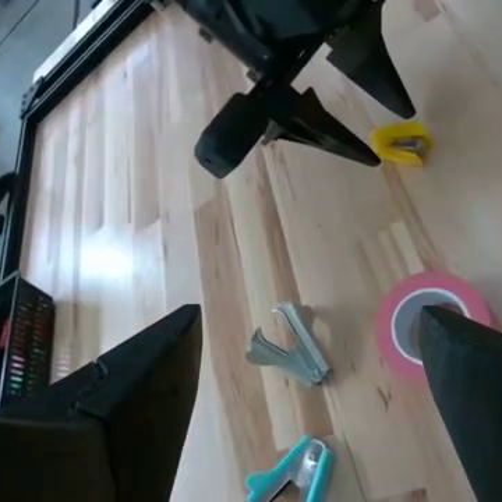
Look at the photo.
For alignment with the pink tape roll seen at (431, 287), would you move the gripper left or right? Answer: right
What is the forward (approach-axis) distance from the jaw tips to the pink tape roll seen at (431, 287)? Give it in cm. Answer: 13.0
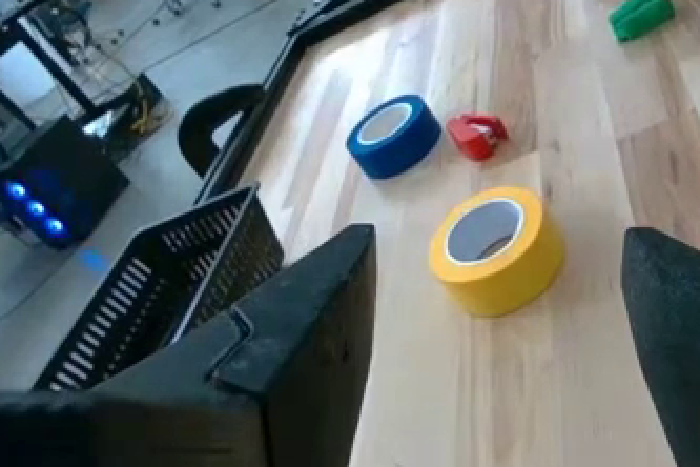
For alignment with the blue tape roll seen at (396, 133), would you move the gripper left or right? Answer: left
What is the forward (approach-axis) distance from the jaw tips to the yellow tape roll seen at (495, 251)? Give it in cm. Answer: 18.7
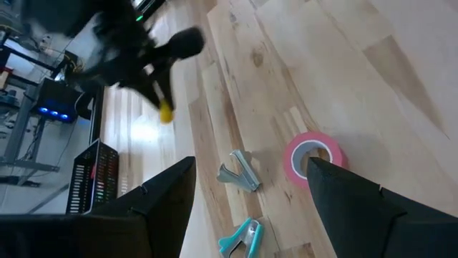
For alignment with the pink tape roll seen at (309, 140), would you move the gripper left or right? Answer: right
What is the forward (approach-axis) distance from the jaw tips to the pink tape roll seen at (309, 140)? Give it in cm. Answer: 13.2
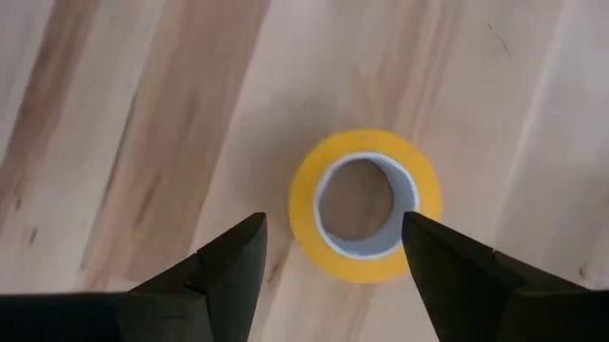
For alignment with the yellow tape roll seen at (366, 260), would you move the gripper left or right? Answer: right
